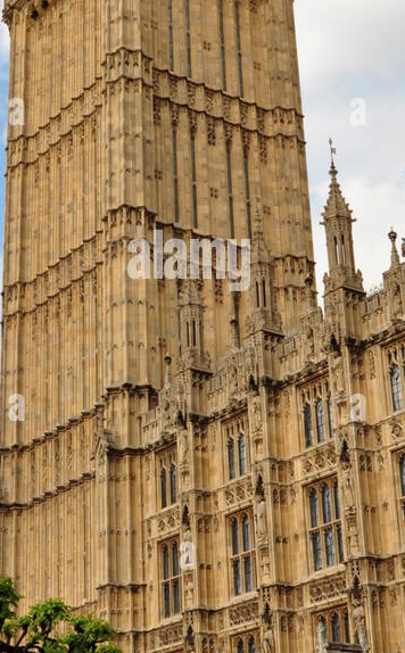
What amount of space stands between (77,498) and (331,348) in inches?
719

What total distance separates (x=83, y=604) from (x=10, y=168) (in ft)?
87.8

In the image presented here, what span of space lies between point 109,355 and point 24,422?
9194 millimetres

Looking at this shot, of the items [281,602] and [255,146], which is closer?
[281,602]

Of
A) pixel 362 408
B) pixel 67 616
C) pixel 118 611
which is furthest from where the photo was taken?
pixel 118 611

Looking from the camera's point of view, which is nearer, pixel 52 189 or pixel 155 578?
pixel 155 578

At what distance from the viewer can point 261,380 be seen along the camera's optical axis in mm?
50705

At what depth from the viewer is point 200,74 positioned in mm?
68439

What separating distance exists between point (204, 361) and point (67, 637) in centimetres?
2274

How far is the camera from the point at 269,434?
50165mm

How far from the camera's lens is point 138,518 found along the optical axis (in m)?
57.1

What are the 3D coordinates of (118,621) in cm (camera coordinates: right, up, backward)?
(-355, -1251, -5506)

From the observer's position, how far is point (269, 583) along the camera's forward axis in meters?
48.3

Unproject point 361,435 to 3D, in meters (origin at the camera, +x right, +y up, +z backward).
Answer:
(5.60, -3.83, -45.88)

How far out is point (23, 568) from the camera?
63939 millimetres

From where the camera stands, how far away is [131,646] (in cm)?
5482

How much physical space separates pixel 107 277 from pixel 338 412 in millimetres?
18413

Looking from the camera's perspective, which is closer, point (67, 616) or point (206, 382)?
point (67, 616)

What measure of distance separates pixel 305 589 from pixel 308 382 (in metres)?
7.78

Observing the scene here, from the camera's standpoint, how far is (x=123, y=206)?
6144cm

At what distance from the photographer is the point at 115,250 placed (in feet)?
201

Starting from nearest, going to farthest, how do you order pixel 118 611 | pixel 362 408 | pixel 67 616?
pixel 67 616 < pixel 362 408 < pixel 118 611

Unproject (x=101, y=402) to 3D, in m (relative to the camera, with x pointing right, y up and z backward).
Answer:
(-4.67, -3.50, -60.12)
